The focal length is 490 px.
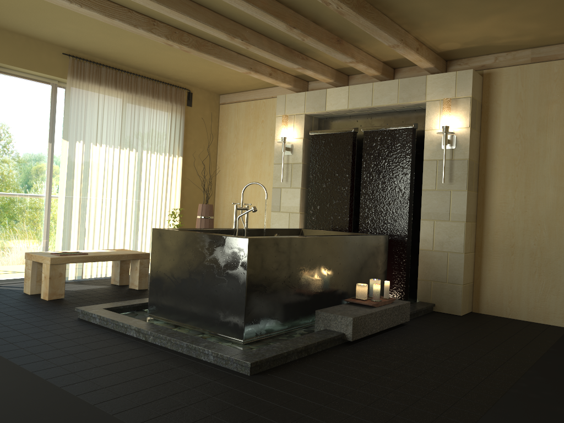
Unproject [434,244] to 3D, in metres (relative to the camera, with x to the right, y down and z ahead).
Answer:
(1.55, 0.41, 4.97)

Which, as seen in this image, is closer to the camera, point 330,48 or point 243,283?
point 243,283

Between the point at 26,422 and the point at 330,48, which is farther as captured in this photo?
the point at 330,48

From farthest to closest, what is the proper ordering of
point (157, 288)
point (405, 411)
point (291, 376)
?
1. point (157, 288)
2. point (291, 376)
3. point (405, 411)

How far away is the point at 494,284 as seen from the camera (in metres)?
4.91

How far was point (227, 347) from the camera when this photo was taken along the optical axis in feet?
10.00

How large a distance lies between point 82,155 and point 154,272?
2451 mm

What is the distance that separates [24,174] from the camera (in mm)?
5411

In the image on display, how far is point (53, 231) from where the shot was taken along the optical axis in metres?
5.71

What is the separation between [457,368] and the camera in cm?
311

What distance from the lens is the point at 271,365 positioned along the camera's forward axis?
116 inches

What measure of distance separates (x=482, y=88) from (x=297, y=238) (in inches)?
109

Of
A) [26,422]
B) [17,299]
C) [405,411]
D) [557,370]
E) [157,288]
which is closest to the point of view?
[26,422]

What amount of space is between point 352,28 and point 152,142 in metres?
3.17

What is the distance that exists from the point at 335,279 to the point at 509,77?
8.96 feet

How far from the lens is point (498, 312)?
16.0 ft

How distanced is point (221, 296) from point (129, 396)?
116cm

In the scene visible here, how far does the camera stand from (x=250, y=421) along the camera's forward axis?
2187 mm

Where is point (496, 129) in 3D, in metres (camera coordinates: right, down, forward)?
(2.17, -0.76, 4.95)

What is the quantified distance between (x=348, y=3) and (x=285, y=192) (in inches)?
114

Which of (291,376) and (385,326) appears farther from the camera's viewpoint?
(385,326)

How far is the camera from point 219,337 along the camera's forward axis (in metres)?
3.50

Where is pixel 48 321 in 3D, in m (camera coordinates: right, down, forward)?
(-1.80, 0.91, 3.78)
